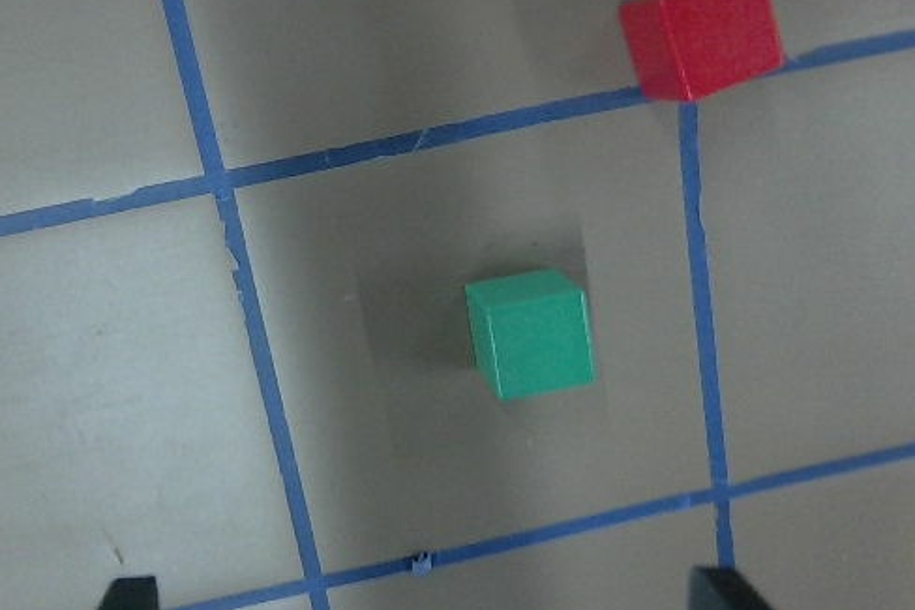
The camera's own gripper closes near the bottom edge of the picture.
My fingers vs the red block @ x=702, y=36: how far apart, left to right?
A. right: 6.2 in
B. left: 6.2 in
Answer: A
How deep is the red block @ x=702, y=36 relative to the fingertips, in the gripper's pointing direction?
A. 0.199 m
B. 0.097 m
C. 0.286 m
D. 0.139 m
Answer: C
